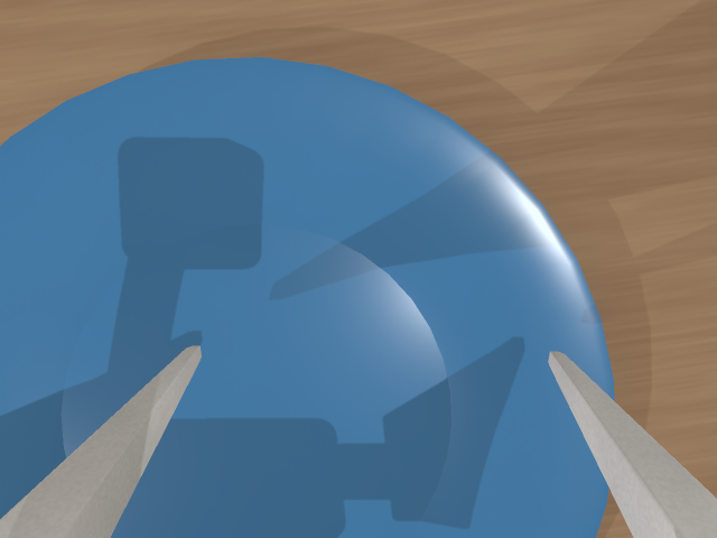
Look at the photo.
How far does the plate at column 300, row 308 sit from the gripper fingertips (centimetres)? 3.0
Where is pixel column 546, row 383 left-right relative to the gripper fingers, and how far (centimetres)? right by 4.8
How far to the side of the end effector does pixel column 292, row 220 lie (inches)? left by 0.9
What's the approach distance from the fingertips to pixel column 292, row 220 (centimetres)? 2.9
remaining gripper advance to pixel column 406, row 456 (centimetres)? 0.7
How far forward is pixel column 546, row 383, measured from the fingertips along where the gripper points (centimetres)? 1.0
